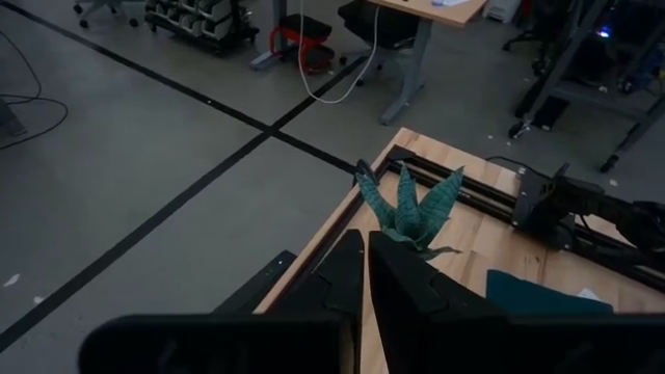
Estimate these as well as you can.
Of the two, the surface at (263, 52) and the surface at (368, 145), which one is farther back?
the surface at (263, 52)
Find the depth of the surface at (493, 16).
4.19m
How far back from the surface at (144, 239) is the surface at (61, 159) along the optical axis?
0.32m
Looking at this photo, what's the depth of the surface at (20, 303)?
1.37m
Please report the distance between the lens and the surface at (131, 38).
3.05m
